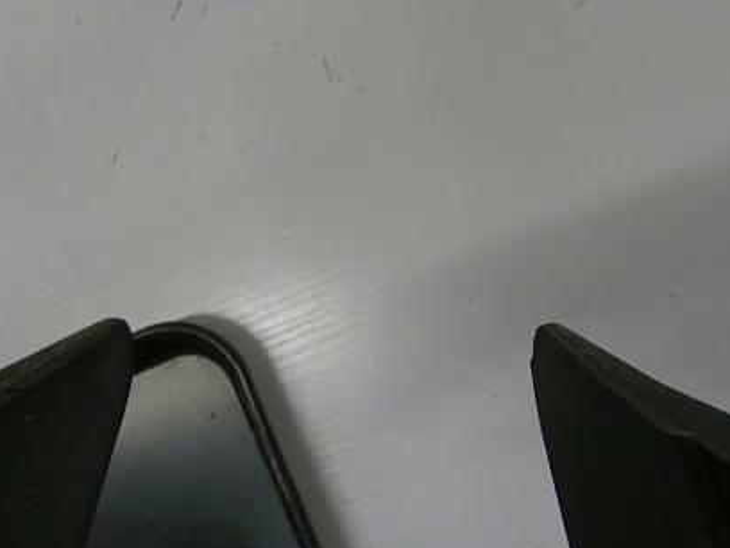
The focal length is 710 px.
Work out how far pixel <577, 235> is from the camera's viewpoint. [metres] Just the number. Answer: 0.321
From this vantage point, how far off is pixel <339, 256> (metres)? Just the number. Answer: 0.335
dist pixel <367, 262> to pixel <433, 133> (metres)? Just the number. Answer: 0.068
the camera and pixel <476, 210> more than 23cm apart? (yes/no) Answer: yes
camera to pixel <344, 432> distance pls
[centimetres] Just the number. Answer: 33.3
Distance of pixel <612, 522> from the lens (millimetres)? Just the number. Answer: 101
